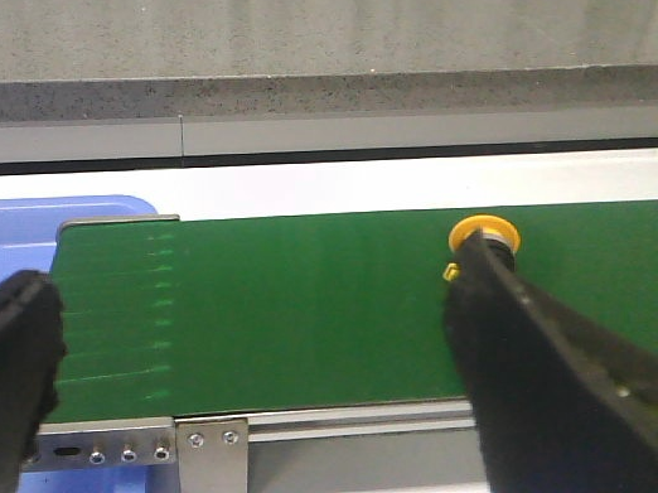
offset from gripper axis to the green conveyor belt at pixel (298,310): Right by 27 millimetres, down by 124 millimetres.
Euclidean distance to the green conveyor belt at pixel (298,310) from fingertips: 233 millimetres.
